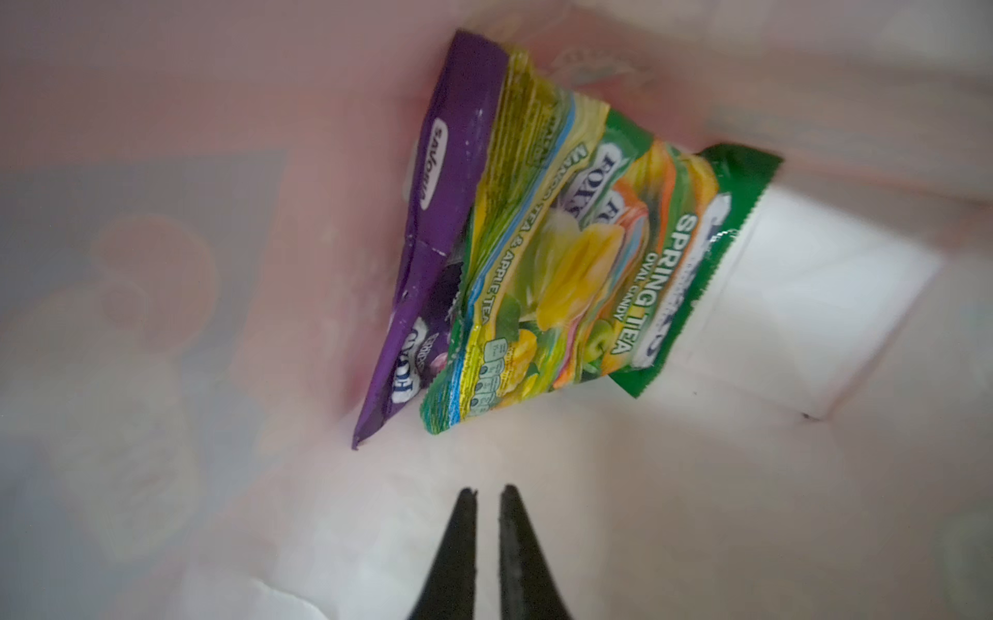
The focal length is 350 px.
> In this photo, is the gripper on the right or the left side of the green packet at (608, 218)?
left
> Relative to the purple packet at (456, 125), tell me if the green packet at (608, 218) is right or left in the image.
right
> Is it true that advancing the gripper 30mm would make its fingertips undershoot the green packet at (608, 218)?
yes
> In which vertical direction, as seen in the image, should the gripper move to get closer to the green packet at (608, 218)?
up
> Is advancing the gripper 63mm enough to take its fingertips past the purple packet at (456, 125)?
yes
